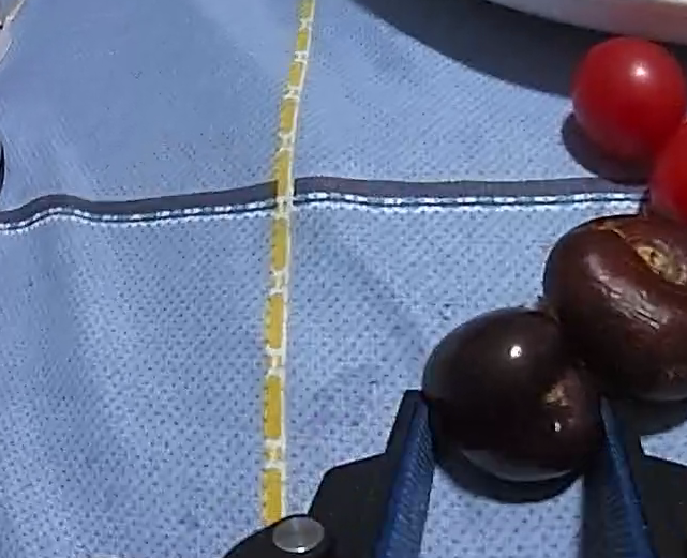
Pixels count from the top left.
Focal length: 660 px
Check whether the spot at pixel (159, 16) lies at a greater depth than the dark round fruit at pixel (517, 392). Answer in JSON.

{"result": true}

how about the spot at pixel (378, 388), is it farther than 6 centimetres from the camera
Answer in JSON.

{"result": true}

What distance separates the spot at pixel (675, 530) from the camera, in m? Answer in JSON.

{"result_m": 0.074}

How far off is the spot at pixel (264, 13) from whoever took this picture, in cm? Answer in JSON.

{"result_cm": 22.1}

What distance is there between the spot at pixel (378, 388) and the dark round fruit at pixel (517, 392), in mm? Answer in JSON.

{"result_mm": 40}

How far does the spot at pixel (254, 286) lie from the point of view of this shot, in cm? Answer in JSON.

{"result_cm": 15.8}

